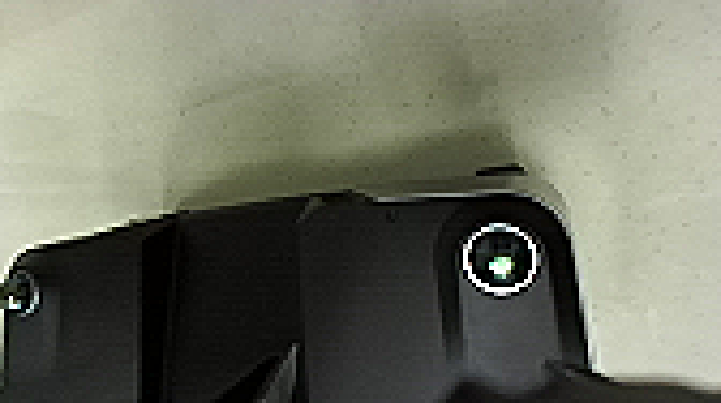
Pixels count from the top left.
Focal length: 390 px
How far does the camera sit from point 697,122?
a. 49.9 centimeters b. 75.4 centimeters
a.
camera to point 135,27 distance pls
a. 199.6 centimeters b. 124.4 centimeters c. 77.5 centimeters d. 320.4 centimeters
c.
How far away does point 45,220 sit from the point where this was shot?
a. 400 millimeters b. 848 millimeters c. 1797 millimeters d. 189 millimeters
b.
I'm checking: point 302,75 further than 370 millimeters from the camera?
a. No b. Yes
b.
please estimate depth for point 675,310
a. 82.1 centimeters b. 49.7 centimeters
b.
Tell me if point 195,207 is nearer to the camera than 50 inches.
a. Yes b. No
a.
